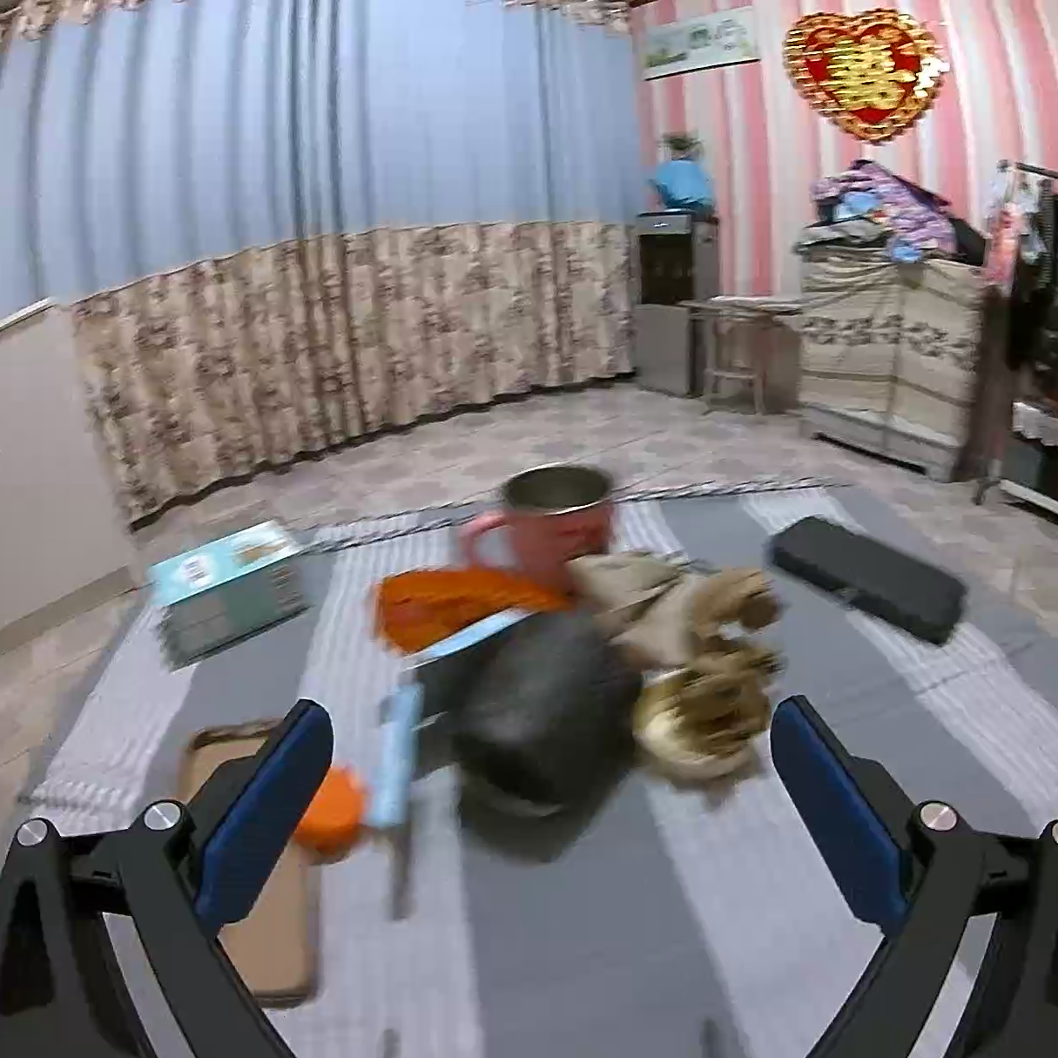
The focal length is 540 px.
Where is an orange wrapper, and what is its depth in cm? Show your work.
Pixel: (462, 610)
Endpoints: (374, 623), (525, 576)
Apparent size = √((525 - 374)² + (623 - 576)²) = 158 px
Real size ≈ 7.9 cm
Depth = focal length × real size / apparent size = 540 × 7.9 / 158 = 27.0 cm
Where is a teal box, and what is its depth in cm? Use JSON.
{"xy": [227, 593], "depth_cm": 31.4}
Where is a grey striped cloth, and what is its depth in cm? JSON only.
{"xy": [636, 915], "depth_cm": 16.9}
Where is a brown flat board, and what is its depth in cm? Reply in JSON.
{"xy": [271, 915], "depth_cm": 16.0}
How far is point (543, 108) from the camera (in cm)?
206.5
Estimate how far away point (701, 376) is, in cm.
267.6
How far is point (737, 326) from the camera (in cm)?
239.9
